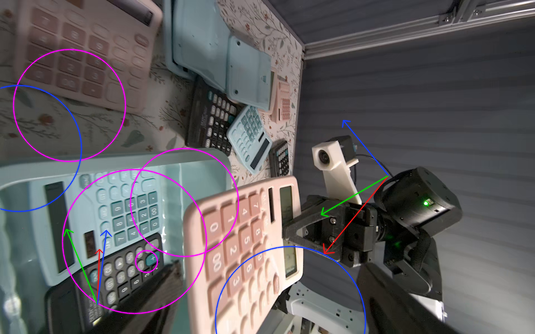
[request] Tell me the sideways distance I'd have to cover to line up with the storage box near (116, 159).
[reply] Left: 12.7 cm.
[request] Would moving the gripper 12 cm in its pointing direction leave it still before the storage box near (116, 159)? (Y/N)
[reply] N.
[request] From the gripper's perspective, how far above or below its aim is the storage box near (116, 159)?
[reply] Up: 2.2 cm.
